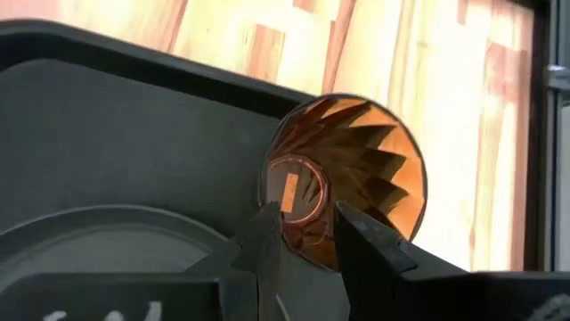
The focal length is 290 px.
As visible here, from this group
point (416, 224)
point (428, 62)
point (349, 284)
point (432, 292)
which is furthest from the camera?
point (428, 62)

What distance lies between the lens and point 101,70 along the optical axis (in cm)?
23.0

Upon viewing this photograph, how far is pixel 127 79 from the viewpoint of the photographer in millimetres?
234

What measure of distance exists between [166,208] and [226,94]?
0.104 m

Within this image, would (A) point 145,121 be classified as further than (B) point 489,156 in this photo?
No

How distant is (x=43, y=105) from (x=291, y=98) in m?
0.192

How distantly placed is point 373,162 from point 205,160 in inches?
5.28

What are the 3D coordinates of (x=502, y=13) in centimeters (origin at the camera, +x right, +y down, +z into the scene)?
(26.4, -18.0, 34.5)

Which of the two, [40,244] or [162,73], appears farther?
[162,73]

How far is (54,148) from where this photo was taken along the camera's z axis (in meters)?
0.215

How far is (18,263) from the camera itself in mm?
186

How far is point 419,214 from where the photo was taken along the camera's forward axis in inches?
5.89

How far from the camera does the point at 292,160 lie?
0.837 ft

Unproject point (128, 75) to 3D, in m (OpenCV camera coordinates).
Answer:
(-0.125, -0.071, 0.233)

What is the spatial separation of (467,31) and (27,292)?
1.361 ft

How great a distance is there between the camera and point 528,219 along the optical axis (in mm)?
308

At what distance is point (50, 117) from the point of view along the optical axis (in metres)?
0.217

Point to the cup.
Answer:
(352, 174)
